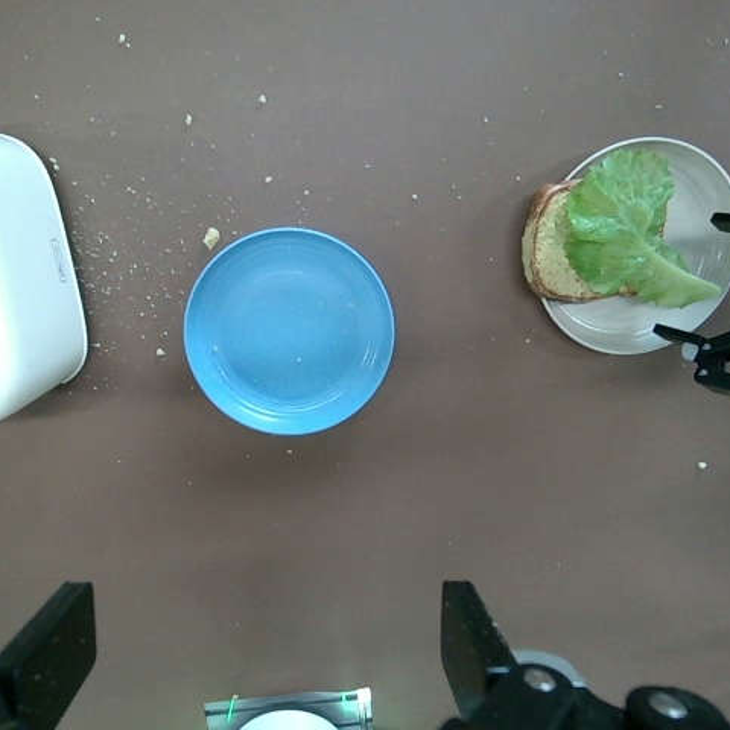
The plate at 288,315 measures 198 mm across.
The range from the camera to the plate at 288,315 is 570 mm.
